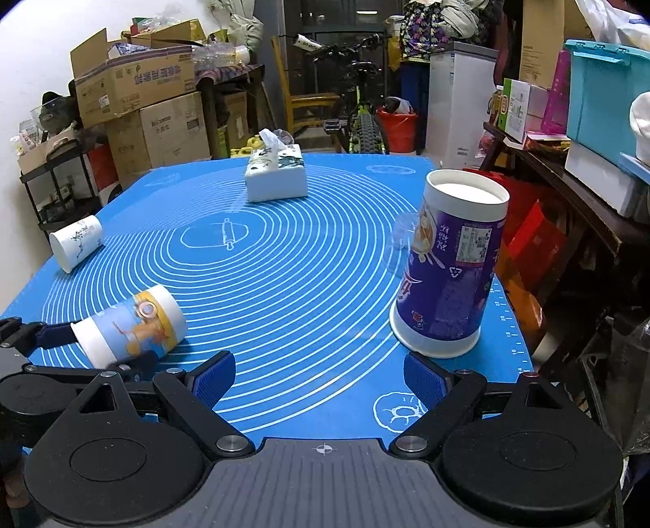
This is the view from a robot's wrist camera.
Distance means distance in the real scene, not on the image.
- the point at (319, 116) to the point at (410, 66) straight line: 94.2 cm
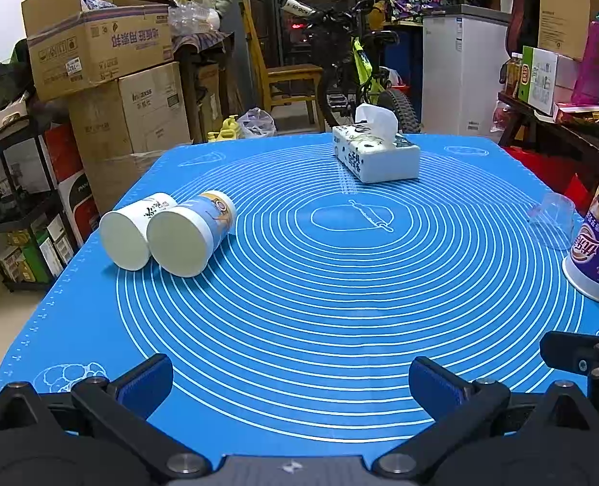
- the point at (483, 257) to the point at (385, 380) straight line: 18.9 cm
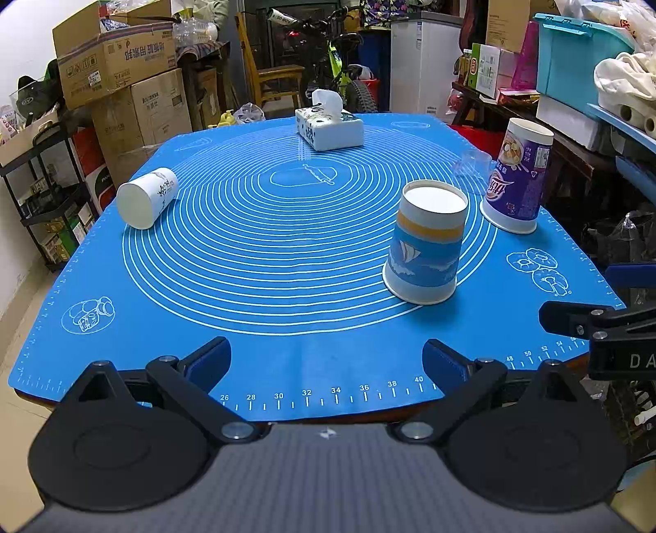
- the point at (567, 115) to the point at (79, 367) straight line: 112.0 cm
